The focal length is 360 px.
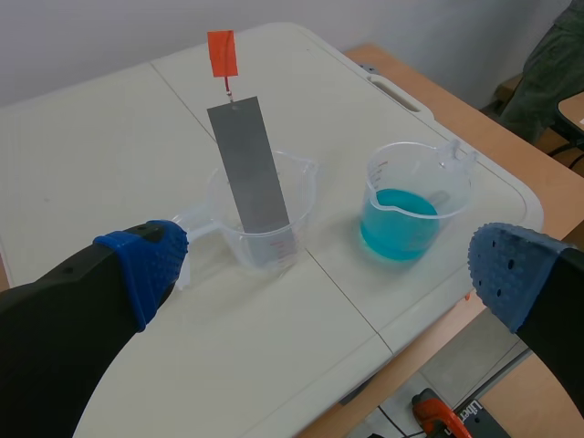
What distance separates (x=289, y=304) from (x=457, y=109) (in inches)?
30.26

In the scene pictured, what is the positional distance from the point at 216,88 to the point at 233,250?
0.298m

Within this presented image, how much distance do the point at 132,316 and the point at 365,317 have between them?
0.263 metres

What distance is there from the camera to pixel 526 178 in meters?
0.742

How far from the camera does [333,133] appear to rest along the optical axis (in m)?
0.470

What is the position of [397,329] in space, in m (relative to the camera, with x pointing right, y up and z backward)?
(0.091, -0.092, -0.320)

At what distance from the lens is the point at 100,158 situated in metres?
0.434

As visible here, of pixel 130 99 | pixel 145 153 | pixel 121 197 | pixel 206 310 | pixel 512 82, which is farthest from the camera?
pixel 512 82

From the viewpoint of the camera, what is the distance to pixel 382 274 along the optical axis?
0.351m

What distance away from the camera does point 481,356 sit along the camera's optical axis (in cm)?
123.1

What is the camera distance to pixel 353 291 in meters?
0.340

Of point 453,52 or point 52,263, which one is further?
point 453,52

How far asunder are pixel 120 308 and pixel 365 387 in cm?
46.2

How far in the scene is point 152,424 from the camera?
0.269 meters

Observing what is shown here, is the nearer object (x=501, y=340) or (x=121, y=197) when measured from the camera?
(x=121, y=197)

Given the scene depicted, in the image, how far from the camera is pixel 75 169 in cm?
42.3

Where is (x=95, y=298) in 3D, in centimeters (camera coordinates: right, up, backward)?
(-4.3, -1.6, -7.7)

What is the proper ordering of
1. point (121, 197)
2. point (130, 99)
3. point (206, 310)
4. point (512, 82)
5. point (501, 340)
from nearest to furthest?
point (206, 310)
point (121, 197)
point (130, 99)
point (501, 340)
point (512, 82)

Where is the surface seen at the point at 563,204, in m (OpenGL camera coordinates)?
(0.530, 0.043, -0.700)

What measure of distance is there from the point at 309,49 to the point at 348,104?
15.2 cm

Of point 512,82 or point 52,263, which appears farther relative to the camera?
point 512,82

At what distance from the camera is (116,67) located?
2.158ft

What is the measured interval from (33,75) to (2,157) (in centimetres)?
24.3
